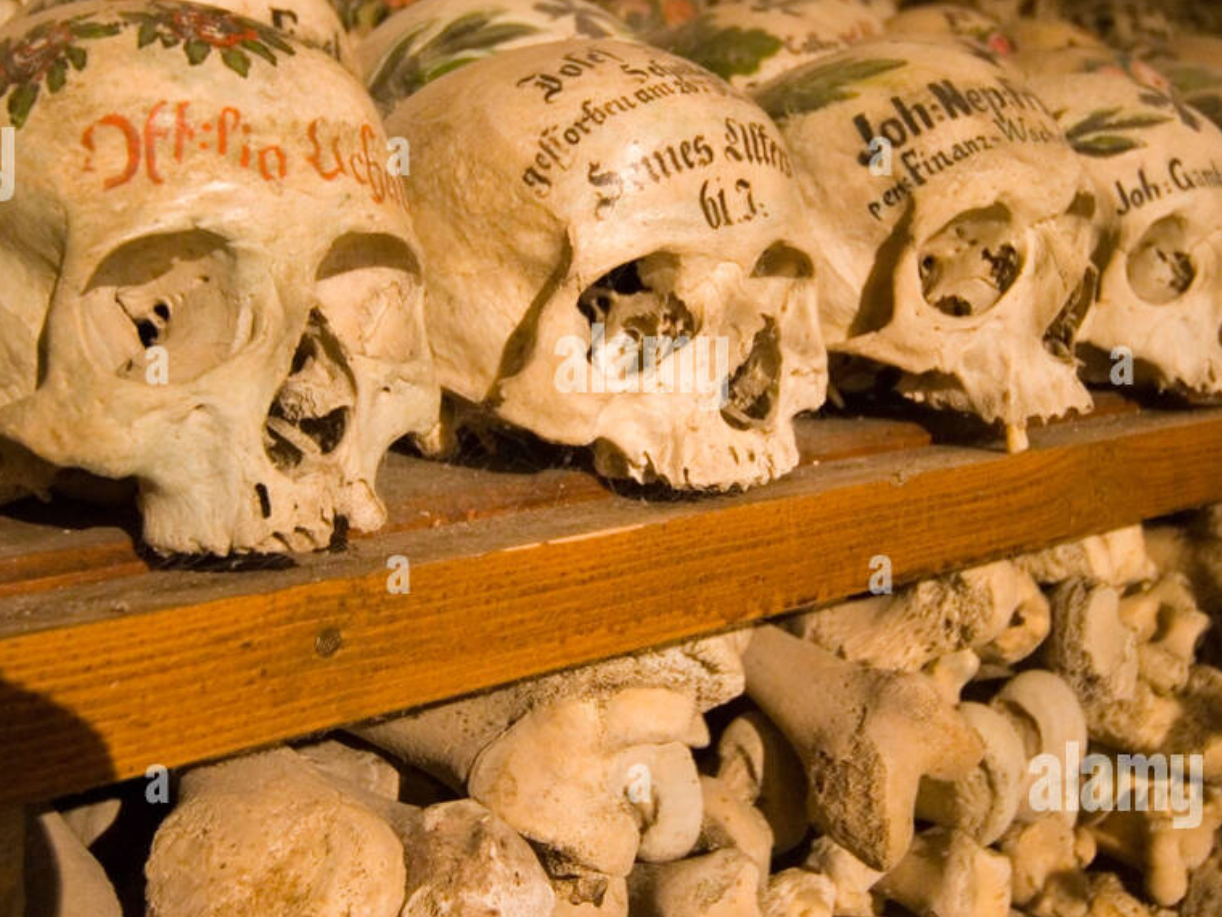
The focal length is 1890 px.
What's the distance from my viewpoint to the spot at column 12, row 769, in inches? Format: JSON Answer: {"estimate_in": 17.2}
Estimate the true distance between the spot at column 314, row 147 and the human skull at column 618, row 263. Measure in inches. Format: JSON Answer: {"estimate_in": 4.6}
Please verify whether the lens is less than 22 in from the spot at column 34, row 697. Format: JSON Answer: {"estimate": true}
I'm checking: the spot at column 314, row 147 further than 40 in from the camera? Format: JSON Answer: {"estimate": false}
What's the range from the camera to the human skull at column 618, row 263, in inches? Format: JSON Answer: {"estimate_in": 23.5}
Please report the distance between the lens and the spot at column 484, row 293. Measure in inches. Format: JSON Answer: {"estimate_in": 24.1}
